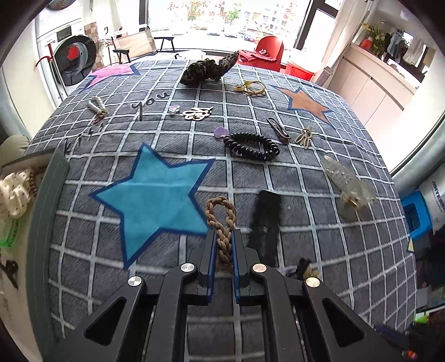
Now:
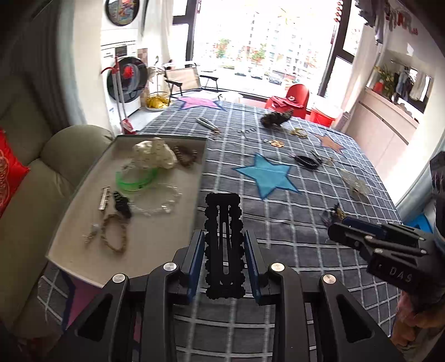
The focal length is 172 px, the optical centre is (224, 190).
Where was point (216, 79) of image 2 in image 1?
[172, 39]
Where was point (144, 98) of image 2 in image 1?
hidden
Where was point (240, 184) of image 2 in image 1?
[96, 231]
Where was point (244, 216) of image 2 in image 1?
[94, 303]
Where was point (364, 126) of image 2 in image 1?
[349, 82]
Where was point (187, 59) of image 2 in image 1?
[141, 22]
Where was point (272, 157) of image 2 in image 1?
[173, 149]
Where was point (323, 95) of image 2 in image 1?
[300, 48]
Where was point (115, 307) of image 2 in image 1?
on the gripper
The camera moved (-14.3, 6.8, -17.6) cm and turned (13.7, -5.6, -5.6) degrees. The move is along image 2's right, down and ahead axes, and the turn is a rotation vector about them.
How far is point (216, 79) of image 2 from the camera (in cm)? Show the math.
In image 1: (172, 39)
Lens distortion: too large to triangulate
Depth ≈ 147.7 cm
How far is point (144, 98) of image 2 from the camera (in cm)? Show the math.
In image 1: hidden, so can't triangulate
Depth ≈ 174.5 cm
